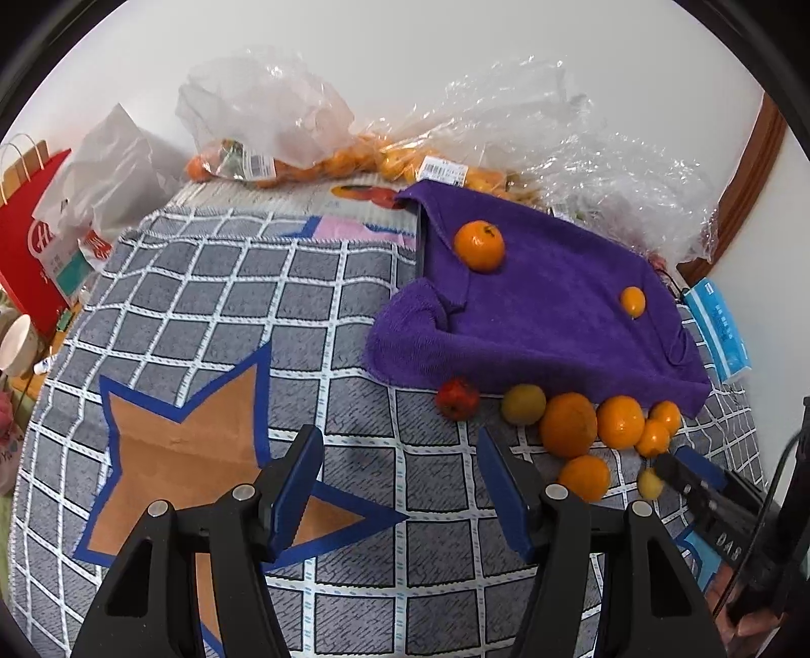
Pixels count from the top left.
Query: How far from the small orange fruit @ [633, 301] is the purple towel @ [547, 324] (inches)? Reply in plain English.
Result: The straight-line distance between the purple towel @ [547, 324] and the small orange fruit @ [633, 301] is 5 inches.
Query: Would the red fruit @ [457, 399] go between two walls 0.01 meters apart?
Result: Nope.
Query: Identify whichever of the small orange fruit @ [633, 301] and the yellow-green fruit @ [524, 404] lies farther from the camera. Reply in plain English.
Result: Ranking the small orange fruit @ [633, 301] and the yellow-green fruit @ [524, 404] by depth, the farther comes out as the small orange fruit.
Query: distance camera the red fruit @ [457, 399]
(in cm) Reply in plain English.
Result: The camera is separated from the red fruit @ [457, 399] by 17 centimeters.
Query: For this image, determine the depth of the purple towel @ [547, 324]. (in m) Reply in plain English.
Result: From the viewpoint of this photo, the purple towel @ [547, 324] is 0.23 meters away.
